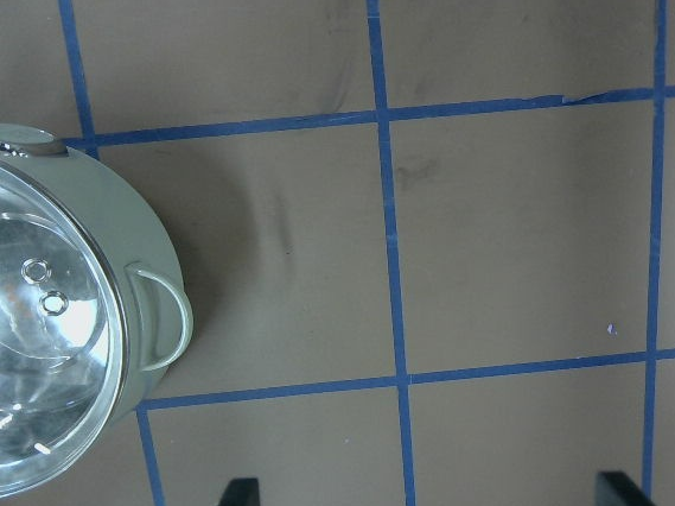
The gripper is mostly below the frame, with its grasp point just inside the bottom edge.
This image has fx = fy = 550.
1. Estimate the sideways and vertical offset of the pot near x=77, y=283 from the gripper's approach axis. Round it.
0.25 m left, then 0.03 m up
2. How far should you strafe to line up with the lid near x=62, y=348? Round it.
0.26 m left
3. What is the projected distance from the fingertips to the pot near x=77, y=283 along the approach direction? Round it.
0.27 m
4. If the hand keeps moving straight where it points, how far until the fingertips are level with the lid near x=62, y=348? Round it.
0.26 m
